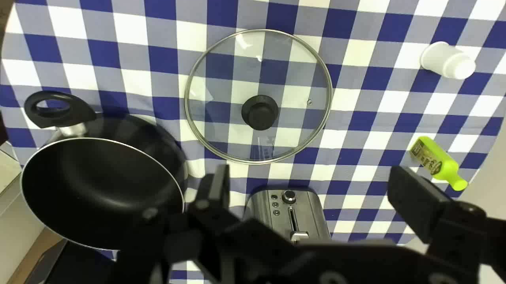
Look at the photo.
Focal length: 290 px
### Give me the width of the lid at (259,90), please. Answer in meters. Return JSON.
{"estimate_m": 0.247}

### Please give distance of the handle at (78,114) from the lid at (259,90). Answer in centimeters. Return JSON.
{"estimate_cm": 26.4}

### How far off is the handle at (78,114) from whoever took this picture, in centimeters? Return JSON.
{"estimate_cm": 37.7}

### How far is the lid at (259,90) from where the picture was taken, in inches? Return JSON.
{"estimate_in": 19.0}

